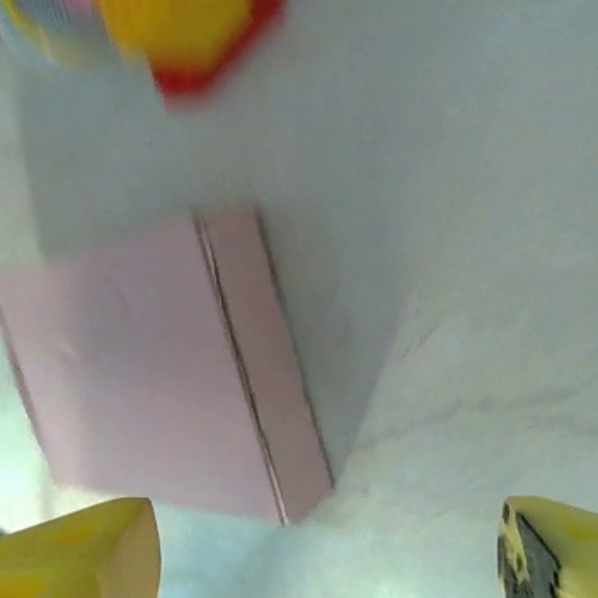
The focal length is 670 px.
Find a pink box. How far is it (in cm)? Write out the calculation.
Position in the image: (150, 346)
Opposite edges: (121, 243), (196, 508)
Size in pixels = sqrt((196 - 121)**2 + (508 - 243)**2) = 275 px
Physical size ~ 12.3 cm
Depth = focal length * physical size / size in pixels = 670 * 12.3 / 275 = 30.0 cm
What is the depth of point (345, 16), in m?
0.236
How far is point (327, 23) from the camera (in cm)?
24.1
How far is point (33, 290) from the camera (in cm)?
35.3
